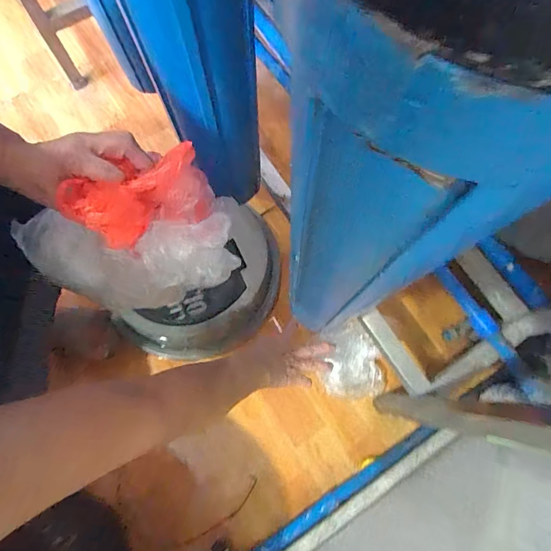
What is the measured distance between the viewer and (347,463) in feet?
2.544

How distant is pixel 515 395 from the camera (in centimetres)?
62.4

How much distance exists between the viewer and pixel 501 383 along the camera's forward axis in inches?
25.02

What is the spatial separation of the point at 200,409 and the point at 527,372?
62.7cm

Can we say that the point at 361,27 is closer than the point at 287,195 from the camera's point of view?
Yes

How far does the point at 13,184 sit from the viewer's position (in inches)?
14.65

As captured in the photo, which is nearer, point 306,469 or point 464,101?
point 464,101

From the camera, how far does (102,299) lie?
1.537ft

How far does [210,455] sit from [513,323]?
64.0 cm

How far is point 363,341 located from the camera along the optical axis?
781mm

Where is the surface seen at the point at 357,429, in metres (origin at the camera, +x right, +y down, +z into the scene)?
(0.170, 0.321, 0.809)

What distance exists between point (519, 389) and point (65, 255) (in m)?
0.684

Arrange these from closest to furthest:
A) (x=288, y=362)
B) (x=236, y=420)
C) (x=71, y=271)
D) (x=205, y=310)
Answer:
(x=71, y=271)
(x=288, y=362)
(x=205, y=310)
(x=236, y=420)

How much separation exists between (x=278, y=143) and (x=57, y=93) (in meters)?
0.620

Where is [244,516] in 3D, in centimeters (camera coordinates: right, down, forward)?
(-5.9, 46.1, 74.4)

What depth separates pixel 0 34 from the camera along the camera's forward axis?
1189 mm

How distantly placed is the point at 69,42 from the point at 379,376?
1182mm

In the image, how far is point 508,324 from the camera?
68.8cm

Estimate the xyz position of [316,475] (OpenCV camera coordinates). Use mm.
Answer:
(81, 394, 766)

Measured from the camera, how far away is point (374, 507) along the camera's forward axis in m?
0.677

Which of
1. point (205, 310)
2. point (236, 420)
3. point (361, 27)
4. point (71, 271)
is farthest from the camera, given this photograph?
point (236, 420)

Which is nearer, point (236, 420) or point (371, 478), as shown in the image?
point (371, 478)

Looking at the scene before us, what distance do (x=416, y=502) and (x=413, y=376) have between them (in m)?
0.191
